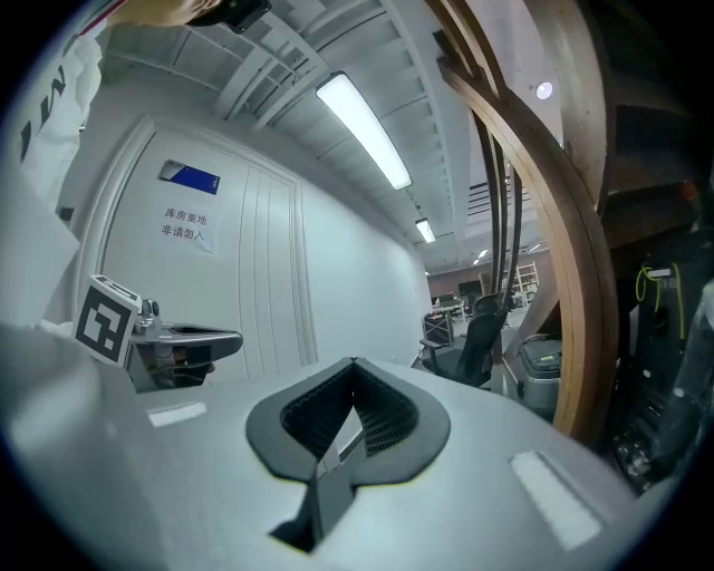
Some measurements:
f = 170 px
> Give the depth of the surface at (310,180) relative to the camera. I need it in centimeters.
Estimated at 121.4 centimeters.
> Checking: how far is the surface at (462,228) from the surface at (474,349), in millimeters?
Looks like 2426 millimeters.
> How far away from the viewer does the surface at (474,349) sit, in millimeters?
That's 1051 millimeters.
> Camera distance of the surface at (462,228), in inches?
The camera is 105.4 inches from the surface at (462,228).
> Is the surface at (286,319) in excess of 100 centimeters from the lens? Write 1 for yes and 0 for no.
0
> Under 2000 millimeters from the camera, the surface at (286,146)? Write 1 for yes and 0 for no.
1
